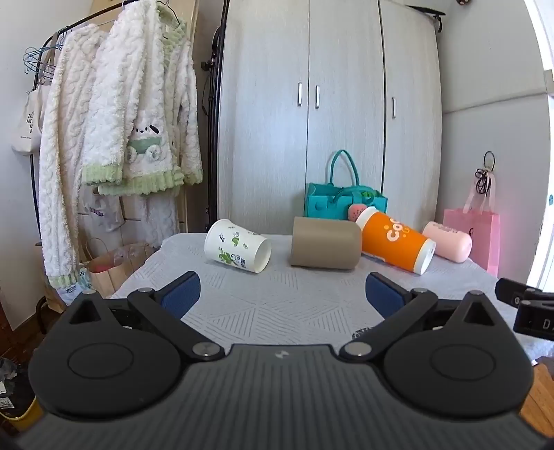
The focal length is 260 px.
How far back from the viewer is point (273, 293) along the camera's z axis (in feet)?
1.02

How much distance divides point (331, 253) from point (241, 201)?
2.307ft

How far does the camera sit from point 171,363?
51 mm

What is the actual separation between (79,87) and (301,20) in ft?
2.95

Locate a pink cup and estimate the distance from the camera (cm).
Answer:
(447,241), 41.8 cm

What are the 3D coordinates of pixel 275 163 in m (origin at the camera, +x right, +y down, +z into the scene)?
(-0.019, -0.195, 1.006)

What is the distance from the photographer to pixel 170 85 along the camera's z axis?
732mm

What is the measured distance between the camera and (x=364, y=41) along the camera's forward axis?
91.7 centimetres

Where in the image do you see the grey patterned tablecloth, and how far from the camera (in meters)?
(277, 305), 0.285 meters

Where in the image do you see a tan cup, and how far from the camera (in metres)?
[325,248], 0.367 metres

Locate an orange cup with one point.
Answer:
[396, 242]

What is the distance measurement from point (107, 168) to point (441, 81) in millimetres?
1468

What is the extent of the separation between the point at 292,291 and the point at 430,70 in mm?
1267

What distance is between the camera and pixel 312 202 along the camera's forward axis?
0.85 m

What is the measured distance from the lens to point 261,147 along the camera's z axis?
0.99 m

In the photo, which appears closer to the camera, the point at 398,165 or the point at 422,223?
the point at 398,165

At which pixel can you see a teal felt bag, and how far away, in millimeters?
(343,203), 855 millimeters

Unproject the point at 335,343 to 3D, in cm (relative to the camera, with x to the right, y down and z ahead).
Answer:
(5.3, 12.4, 22.0)

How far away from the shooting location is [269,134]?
3.207 feet

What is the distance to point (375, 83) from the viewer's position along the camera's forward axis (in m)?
0.97

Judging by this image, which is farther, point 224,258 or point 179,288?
point 224,258
